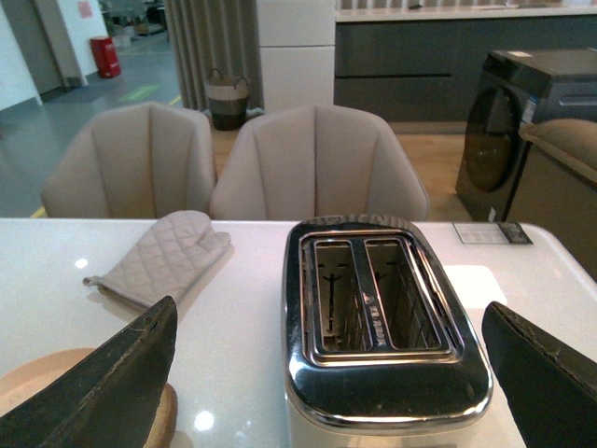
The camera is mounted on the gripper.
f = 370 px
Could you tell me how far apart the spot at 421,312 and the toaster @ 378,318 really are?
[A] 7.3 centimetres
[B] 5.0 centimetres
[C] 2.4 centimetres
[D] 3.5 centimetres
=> [B] 5.0 centimetres
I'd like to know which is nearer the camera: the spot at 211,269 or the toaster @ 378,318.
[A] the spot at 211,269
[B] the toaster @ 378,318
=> [B] the toaster @ 378,318
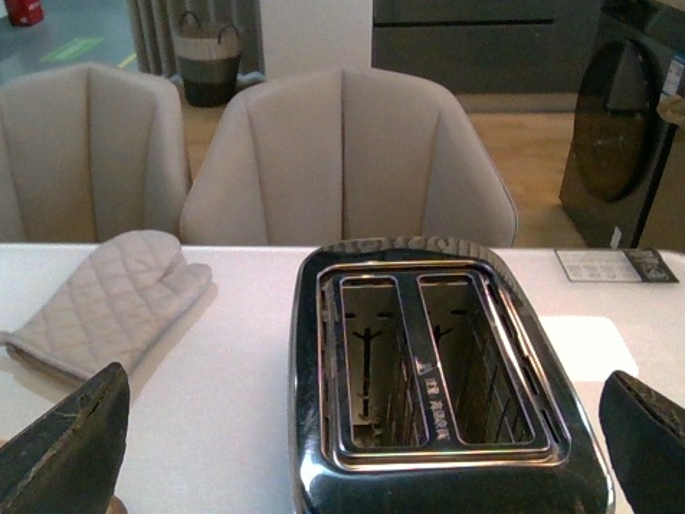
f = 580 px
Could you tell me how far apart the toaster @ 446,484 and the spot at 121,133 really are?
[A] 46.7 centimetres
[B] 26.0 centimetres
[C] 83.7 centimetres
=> [C] 83.7 centimetres
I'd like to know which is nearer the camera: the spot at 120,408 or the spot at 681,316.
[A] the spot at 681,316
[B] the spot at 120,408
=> [B] the spot at 120,408
